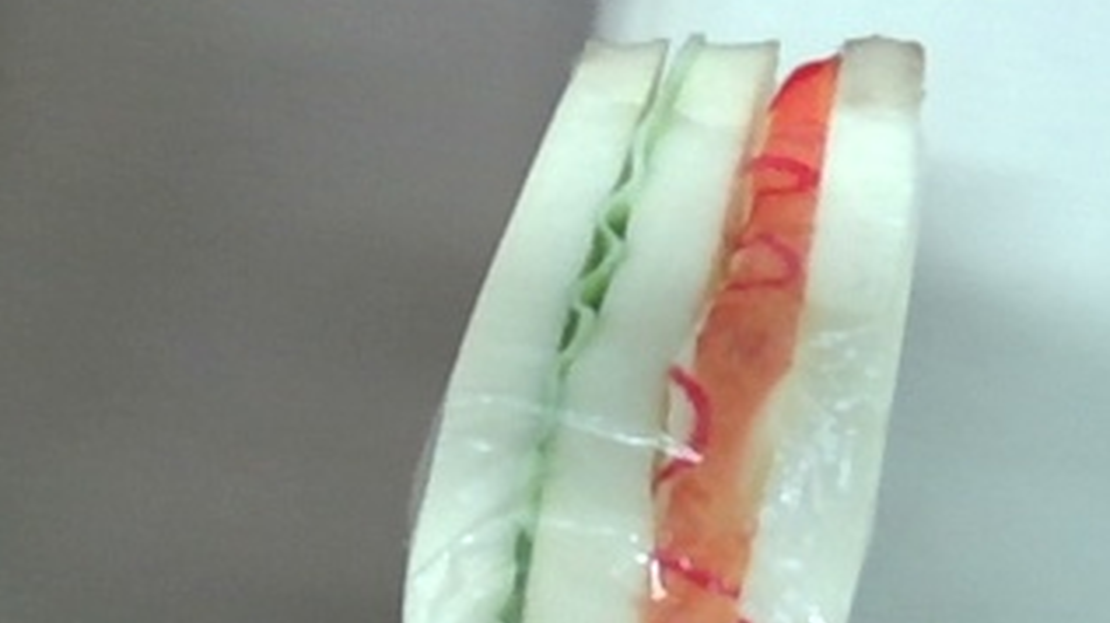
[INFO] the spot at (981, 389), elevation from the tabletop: 0.00 meters
